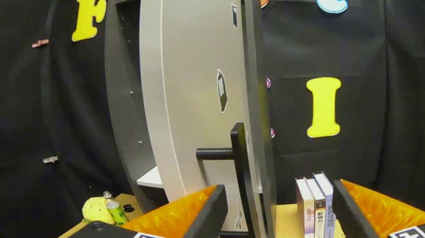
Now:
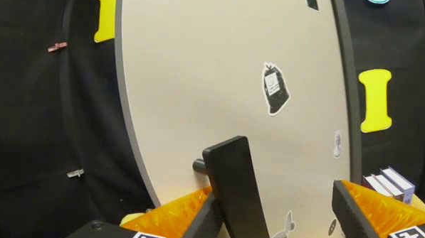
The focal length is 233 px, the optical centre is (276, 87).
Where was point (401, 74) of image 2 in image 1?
[352, 83]
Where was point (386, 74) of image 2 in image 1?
[336, 82]
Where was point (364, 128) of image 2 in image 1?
[310, 133]
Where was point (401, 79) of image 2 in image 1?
[351, 88]
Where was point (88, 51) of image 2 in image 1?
[67, 48]
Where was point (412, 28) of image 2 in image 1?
[368, 37]
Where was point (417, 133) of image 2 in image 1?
[368, 141]
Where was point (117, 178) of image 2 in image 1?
[86, 166]
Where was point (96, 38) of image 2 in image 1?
[74, 37]
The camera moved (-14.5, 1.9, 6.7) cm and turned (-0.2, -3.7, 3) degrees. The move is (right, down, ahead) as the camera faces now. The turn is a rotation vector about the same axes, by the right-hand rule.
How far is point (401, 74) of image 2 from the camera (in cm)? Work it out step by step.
Match in image 1: (352, 83)
Lens distortion: too large to triangulate
Estimated depth ≈ 91.7 cm
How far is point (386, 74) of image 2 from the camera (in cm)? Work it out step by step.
Match in image 1: (336, 82)
Lens distortion: too large to triangulate
Estimated depth ≈ 91.4 cm
